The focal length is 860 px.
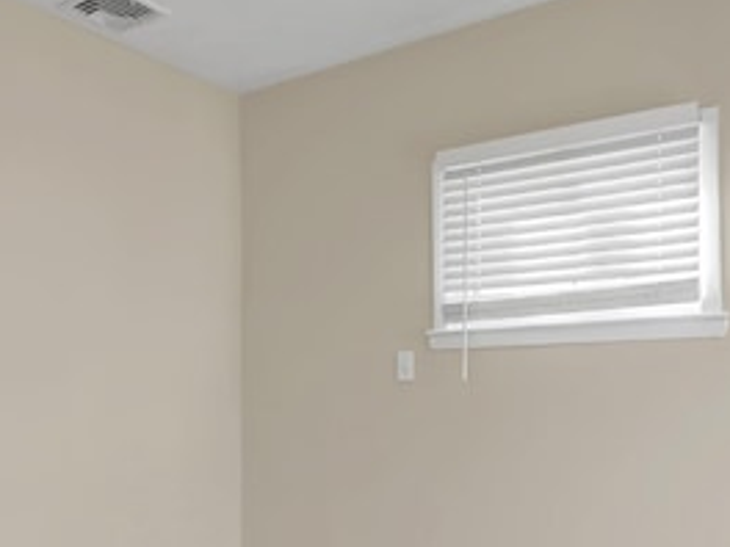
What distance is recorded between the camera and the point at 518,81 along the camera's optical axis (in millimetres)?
3256

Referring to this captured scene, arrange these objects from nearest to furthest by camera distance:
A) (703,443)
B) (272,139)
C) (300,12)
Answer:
(703,443) → (300,12) → (272,139)

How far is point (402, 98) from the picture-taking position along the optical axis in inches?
139

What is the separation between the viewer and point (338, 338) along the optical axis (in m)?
3.56

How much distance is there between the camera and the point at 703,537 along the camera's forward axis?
2682 mm

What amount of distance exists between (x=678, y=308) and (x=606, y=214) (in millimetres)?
406

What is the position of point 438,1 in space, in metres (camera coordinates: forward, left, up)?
(3.23, -0.25, 0.95)

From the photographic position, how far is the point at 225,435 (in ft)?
12.3

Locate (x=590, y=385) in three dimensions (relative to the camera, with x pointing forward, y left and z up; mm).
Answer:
(2948, -768, -393)

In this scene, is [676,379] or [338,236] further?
[338,236]

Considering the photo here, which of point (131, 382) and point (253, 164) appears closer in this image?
point (131, 382)

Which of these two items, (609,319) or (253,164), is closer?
(609,319)

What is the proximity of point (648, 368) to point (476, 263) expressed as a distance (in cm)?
74

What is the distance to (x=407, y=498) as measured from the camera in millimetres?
3296

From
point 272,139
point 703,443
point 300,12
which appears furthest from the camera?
point 272,139

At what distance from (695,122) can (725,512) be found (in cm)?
123

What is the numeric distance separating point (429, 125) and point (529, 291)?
787 millimetres

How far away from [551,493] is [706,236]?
0.99 metres

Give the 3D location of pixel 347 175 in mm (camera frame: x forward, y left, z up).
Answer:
(3630, 79, 389)

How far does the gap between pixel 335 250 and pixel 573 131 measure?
3.54 ft

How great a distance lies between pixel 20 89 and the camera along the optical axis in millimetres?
3058

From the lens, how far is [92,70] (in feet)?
11.0

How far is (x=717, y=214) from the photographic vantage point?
110 inches
